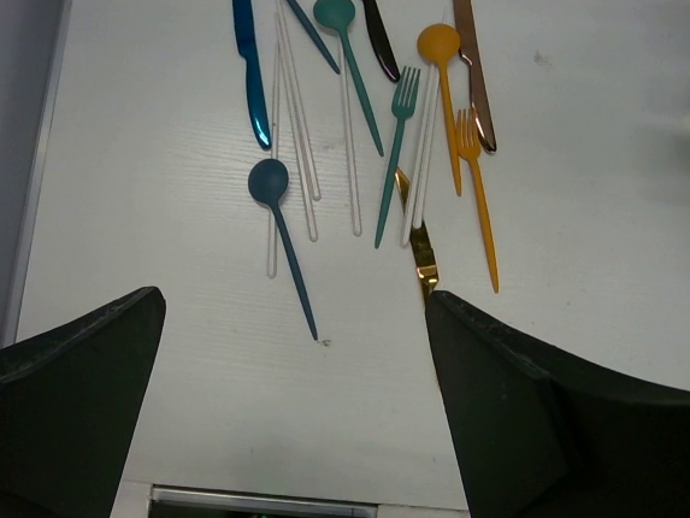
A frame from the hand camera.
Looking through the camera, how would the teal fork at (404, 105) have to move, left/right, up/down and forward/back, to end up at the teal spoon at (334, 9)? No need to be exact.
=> 3 inches left, 4 inches up and 0 inches forward
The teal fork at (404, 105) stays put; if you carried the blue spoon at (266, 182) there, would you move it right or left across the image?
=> right
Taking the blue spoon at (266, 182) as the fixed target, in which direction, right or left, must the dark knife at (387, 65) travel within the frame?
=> left
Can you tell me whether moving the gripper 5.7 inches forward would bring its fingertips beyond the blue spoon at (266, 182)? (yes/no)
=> no
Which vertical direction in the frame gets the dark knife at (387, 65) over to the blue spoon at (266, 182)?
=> down
